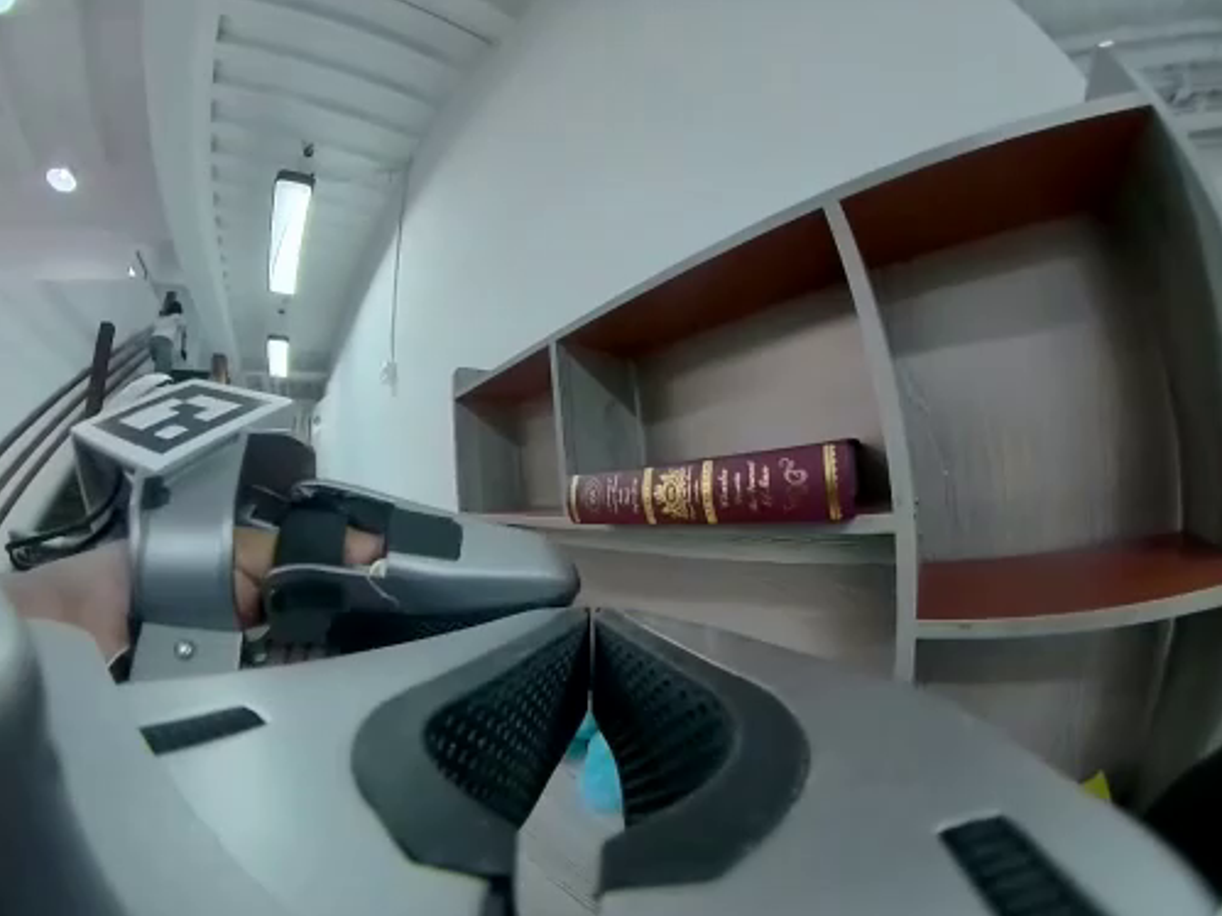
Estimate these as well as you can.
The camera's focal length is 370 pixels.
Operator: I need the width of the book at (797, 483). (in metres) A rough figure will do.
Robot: Close to 0.04 metres.
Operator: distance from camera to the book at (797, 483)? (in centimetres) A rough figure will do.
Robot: Around 20 centimetres.
